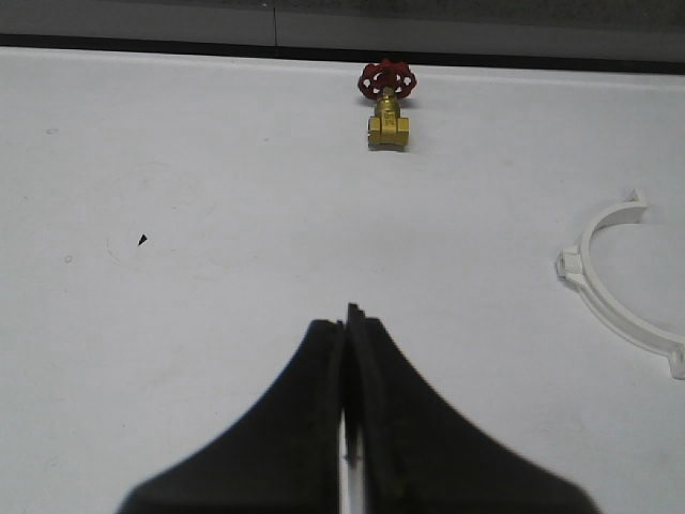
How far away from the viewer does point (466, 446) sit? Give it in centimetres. 7 centimetres
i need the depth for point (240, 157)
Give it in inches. 18 inches
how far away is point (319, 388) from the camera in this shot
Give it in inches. 4 inches
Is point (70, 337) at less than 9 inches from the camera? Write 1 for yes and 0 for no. 0
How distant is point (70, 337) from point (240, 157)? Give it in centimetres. 19 centimetres
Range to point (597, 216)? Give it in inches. 16 inches
